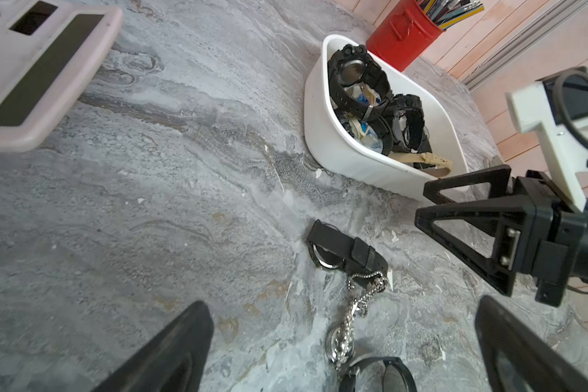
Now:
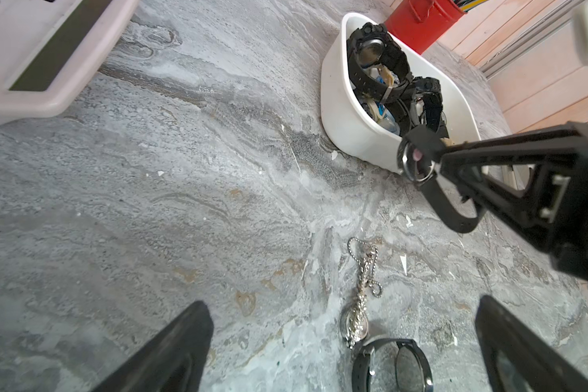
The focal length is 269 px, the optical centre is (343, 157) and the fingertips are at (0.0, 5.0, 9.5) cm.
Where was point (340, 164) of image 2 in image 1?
[324, 182]
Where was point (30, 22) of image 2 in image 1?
[7, 56]
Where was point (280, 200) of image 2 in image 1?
[263, 221]
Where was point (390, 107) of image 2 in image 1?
[372, 124]
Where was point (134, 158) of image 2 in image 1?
[113, 186]
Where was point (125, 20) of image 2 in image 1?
[104, 51]
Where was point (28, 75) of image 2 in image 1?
[4, 110]
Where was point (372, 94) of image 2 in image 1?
[354, 113]
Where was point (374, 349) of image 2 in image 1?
[359, 370]
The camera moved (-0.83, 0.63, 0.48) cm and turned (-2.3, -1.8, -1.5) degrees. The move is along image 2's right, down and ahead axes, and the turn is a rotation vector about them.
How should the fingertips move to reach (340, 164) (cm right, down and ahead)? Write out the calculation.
Match in image 1: (324, 182)
Lens distortion: small
Without the rotation = (324, 182) rotated by (2.3, 1.8, 1.5) degrees = (332, 171)
Disparity in x = 332 − 340 = -8 px, too small to triangulate
Depth by eye ≈ 28.8 cm
Right of the camera = (x − centre x) × depth ÷ focal length = (340 − 343) × 28.8 ÷ 269 = -0.3 cm
Down from the camera = (y − centre y) × depth ÷ focal length = (164 − 157) × 28.8 ÷ 269 = 0.7 cm
Offset = (right, down, depth) − fingertips = (-0.3, 0.7, 28.8) − (0.0, 5.0, 9.5) = (-0.3, -4.3, 19.3) cm
If I closed now, would that point be between the fingertips? no
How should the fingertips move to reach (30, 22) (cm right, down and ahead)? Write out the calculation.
Match in image 1: (7, 56)
Lens distortion: small, but non-square pixels can throw off triangulation
Depth by eye ≈ 15.3 cm
Right of the camera ≈ -17.9 cm
Down from the camera ≈ -7.3 cm
Offset = (right, down, depth) − fingertips = (-17.9, -7.3, 15.3) − (0.0, 5.0, 9.5) = (-17.9, -12.3, 5.8) cm
If I closed now, would that point be between the fingertips? no
